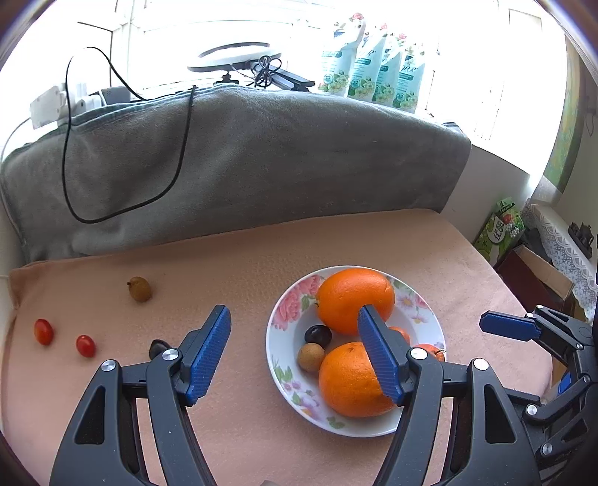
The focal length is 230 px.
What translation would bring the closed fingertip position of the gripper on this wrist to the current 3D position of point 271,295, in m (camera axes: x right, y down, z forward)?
(-0.025, 0.017, 0.120)

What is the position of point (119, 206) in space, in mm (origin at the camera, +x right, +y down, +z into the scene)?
(-211, -50, 215)

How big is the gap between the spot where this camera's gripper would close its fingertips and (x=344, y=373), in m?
0.059

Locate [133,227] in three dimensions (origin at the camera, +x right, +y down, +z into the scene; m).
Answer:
(-0.198, -0.026, 0.232)

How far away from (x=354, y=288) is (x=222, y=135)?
0.200 m

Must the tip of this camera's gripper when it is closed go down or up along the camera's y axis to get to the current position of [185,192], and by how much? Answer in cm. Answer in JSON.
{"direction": "up", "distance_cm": 9.7}

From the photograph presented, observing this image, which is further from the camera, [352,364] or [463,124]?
[463,124]

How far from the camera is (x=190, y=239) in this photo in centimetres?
28.8

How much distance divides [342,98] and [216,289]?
0.280m

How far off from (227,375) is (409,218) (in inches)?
15.09

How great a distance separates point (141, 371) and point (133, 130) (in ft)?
0.741

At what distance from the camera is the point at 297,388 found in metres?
0.160

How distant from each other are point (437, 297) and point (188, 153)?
0.354 metres

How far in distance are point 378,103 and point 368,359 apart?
0.519 m

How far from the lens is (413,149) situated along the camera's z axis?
0.304m

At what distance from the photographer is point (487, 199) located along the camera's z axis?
1.643 ft

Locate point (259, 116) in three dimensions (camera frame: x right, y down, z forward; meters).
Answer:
(-0.037, -0.138, 0.210)

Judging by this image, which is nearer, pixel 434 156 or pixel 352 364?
pixel 352 364

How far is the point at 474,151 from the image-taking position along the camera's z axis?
1.167ft

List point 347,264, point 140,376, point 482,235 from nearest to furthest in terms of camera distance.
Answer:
1. point 140,376
2. point 347,264
3. point 482,235

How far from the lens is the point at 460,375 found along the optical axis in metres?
0.060

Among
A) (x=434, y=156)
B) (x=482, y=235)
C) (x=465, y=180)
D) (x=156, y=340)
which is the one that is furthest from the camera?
(x=482, y=235)

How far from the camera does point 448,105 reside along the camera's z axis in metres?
1.036

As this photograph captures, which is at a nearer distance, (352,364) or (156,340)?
(352,364)

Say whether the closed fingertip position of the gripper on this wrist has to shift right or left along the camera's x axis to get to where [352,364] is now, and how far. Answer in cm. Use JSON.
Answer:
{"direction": "right", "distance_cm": 3.9}

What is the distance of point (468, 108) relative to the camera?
3.512ft

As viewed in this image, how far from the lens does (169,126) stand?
7.38 inches
